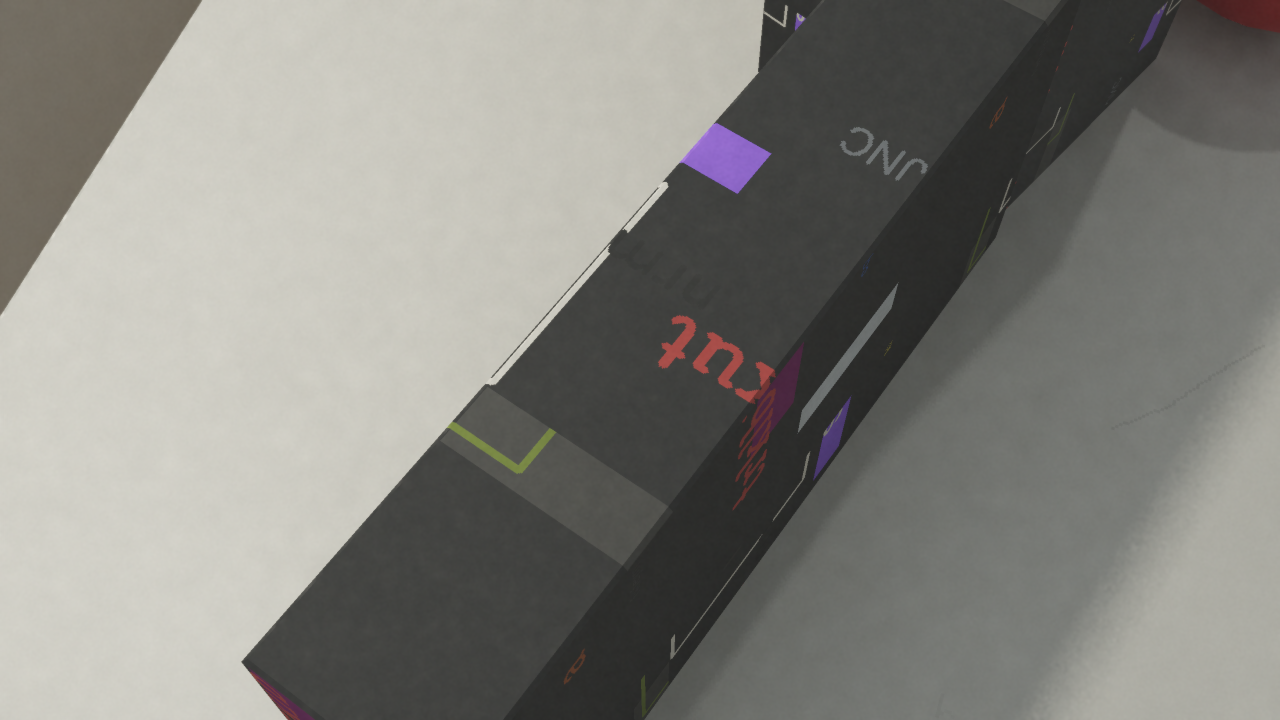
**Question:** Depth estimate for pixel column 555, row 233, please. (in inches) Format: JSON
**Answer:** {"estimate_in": 13.8}

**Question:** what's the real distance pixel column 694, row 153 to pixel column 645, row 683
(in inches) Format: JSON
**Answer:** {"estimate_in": 3.9}

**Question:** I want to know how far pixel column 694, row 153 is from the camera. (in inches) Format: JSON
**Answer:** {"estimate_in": 9.8}

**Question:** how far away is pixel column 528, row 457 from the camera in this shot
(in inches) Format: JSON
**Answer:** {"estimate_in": 8.7}

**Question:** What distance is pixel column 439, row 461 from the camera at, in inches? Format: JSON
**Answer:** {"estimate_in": 8.7}

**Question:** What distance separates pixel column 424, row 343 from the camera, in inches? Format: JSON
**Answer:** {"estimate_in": 13.2}

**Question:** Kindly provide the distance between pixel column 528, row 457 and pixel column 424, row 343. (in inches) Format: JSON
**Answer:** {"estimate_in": 4.7}

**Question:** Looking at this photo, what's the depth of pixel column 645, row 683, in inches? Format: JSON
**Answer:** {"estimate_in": 10.8}

